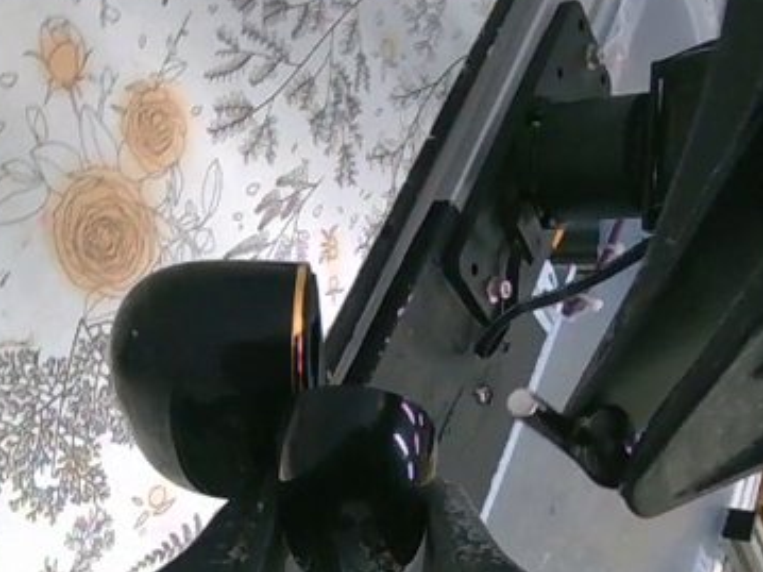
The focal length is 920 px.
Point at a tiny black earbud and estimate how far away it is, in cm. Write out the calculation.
Position in the image: (355, 462)
Edge pixels: (282, 482), (424, 497)
Span in the image = √((424 − 282)² + (497 − 482)²) = 143 px
Real span ≈ 2.0 cm
Distance = focal length × real span ÷ span in the image = 920 × 2.0 ÷ 143 = 12.9 cm
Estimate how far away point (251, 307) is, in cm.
12.5
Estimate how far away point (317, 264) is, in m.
0.376
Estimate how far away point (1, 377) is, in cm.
26.9
